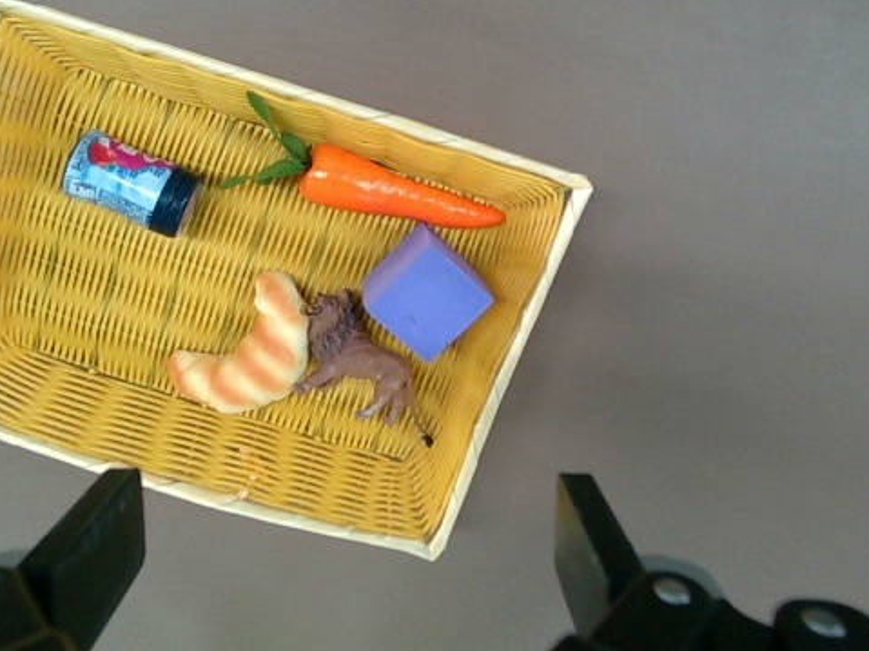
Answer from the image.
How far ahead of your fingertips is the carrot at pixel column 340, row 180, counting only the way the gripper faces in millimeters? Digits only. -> 313
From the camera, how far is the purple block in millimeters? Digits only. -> 457
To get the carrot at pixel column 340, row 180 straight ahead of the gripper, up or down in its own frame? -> up
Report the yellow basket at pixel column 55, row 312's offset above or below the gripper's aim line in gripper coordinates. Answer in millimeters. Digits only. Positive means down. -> 40
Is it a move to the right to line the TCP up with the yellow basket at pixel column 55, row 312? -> no
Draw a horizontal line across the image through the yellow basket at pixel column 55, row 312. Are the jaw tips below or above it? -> below
